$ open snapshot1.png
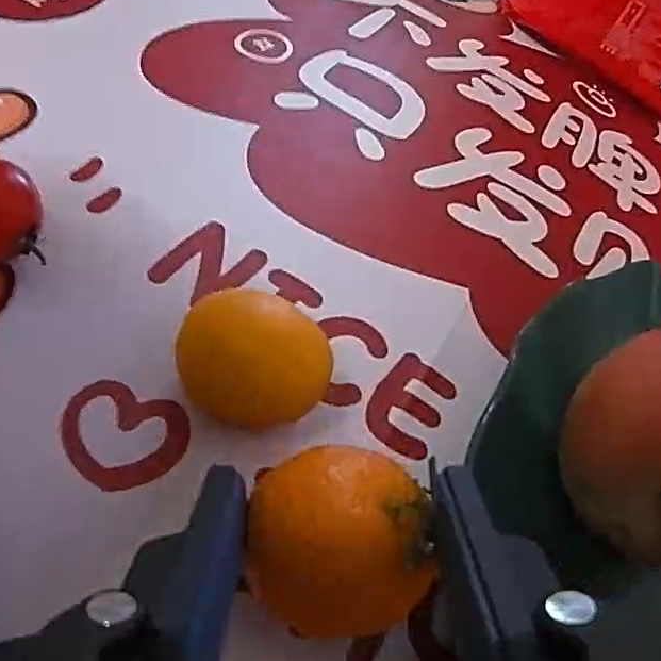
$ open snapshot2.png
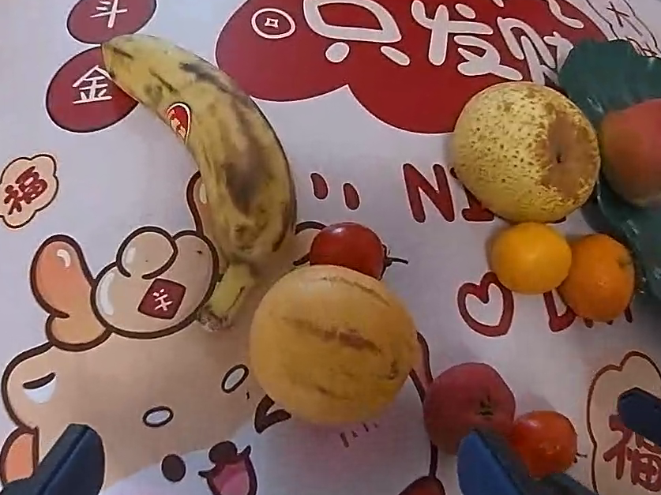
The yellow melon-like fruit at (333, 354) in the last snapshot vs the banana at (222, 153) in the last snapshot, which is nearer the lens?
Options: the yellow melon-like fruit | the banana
the yellow melon-like fruit
